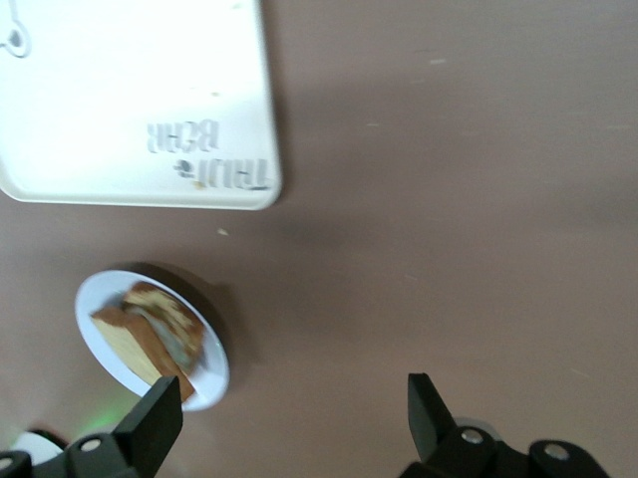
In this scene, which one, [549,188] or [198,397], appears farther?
[198,397]

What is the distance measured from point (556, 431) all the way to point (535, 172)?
28.4cm

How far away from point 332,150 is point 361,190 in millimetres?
44

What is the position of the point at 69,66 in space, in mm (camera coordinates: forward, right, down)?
(380, -251, -174)

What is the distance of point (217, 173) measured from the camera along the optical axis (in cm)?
38.2

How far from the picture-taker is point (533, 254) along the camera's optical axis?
0.33 meters

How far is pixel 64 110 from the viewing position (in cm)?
40.5

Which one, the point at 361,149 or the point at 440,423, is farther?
the point at 361,149

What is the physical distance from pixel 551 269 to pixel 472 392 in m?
0.17

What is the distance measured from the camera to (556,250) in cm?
32.1

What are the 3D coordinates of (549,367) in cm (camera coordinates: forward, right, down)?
(37.0, 22.1, 12.4)

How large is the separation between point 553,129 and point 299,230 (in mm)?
232

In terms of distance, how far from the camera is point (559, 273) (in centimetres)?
32.8

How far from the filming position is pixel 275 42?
12.45 inches

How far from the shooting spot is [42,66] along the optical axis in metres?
0.39

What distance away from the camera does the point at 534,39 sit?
0.26 m

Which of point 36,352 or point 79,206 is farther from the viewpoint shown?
point 36,352

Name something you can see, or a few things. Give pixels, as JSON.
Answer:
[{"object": "plate", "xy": [96, 309]}]
